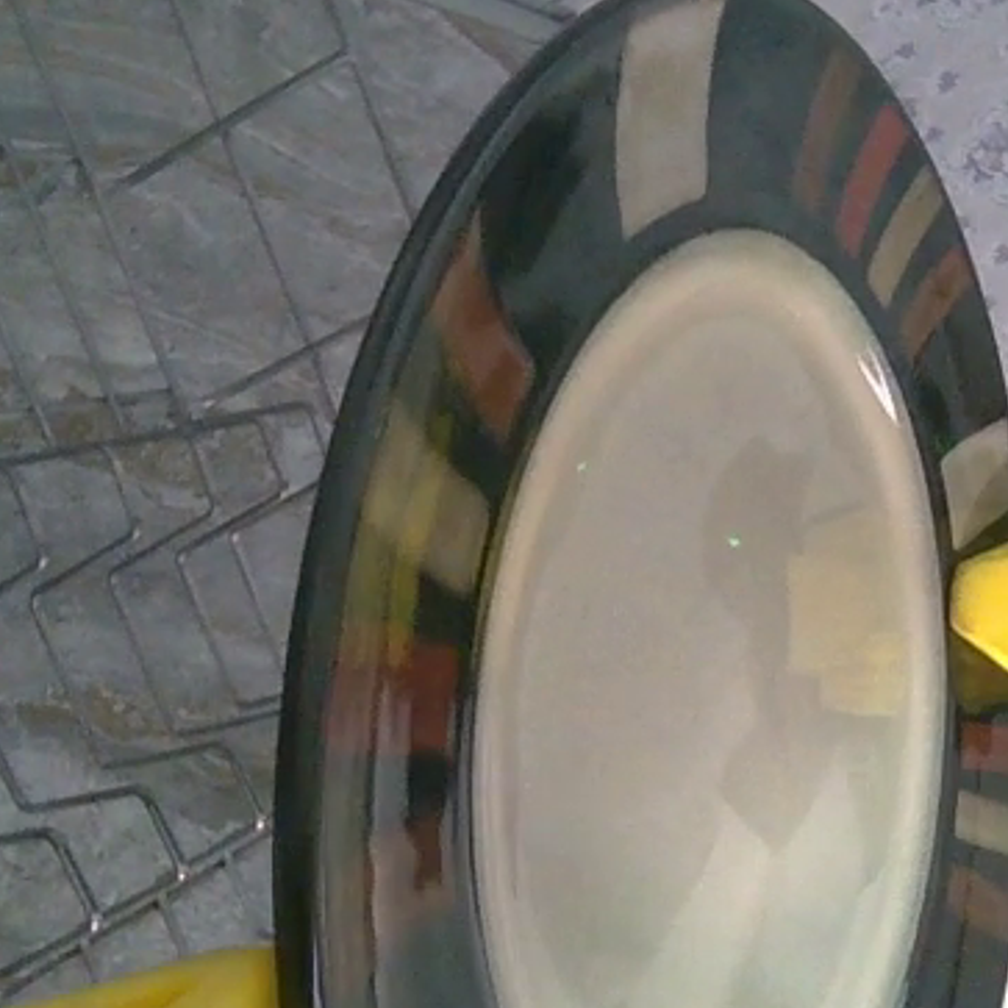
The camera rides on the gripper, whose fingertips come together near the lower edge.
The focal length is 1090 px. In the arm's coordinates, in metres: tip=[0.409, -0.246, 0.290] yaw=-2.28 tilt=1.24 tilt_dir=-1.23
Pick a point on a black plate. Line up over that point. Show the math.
Black plate: at (526, 245)
Spot straight below the gripper: left of the image
Error right in the image ≈ -0.027 m, after correcting for the viewing angle (in raw pixels, the point is right of the landing spot)
Error up in the image ≈ 0.067 m
Image right, in the arm's axes = (cos(yaw), sin(yaw)) = (cos(-2.28), sin(-2.28)) = (-0.651, -0.759)
Image up, in the arm's axes = (-sin(yaw), cos(yaw)) = (0.759, -0.651)
Move = error right * image right + error up * image up = -0.027 * (-0.651, -0.759) + 0.067 * (0.759, -0.651) = (0.068, -0.023) m
Goal = tip + move = (0.409, -0.246) + (0.068, -0.023) = (0.477, -0.269) m
Distance to move = sqrt(0.068^2 + (-0.023)^2) = 0.072 m
Lined up before the move (within 0.02 m)? 0.072 >= 0.02, so no
